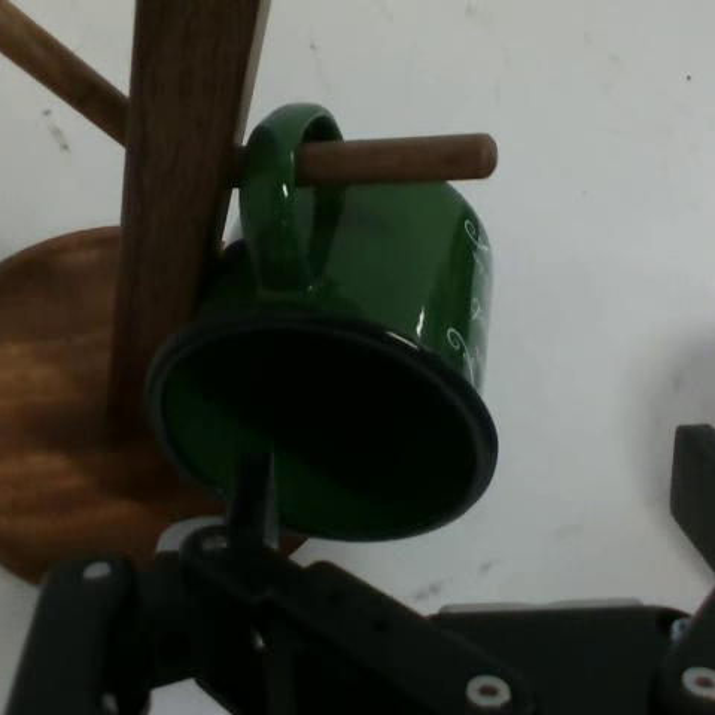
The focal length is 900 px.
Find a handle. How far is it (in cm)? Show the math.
Location: (283, 256)
Edges: (272, 293), (297, 105)
Span in pixels = √((297 − 272)² + (293 − 105)²) = 190 px
True span ≈ 5.0 cm
Distance from the camera = focal length × true span ÷ span in pixels = 900 × 5.0 ÷ 190 = 23.7 cm
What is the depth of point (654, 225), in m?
0.453
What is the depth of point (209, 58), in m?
0.200
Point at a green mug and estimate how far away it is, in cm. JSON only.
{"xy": [337, 380], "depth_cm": 31.1}
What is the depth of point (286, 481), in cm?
28.8
